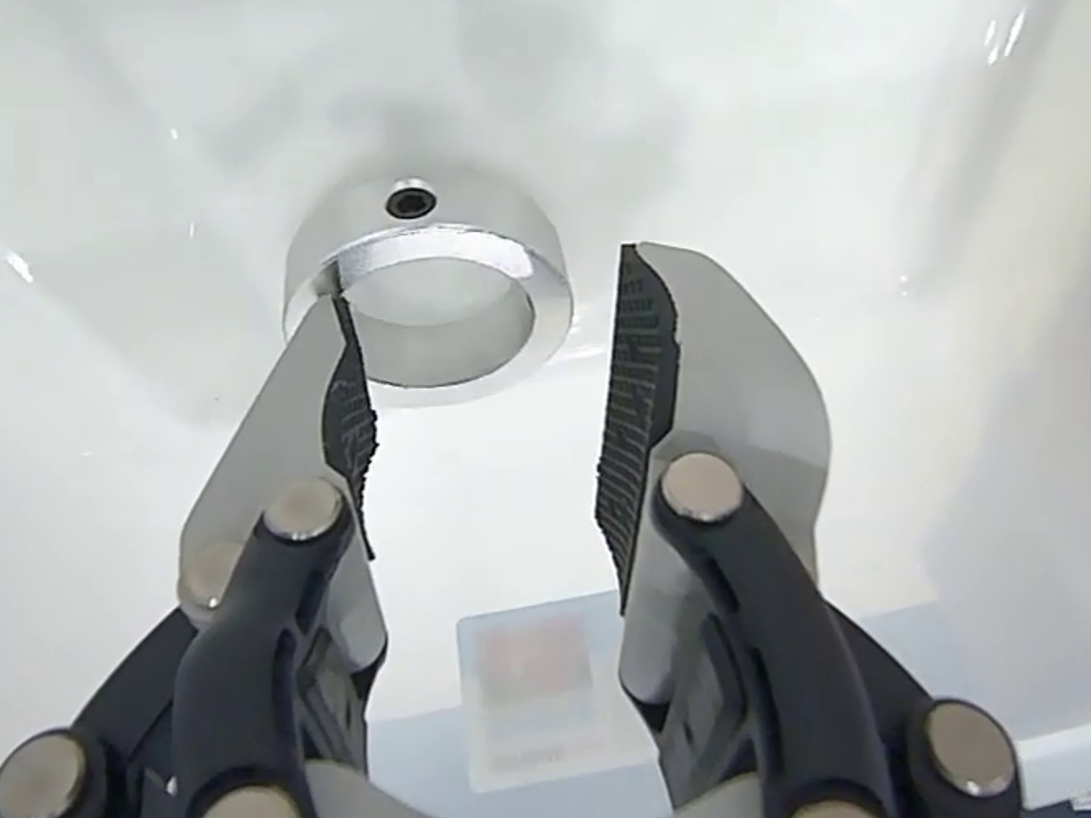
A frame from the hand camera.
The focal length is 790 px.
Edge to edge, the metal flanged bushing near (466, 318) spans 0.046 m.
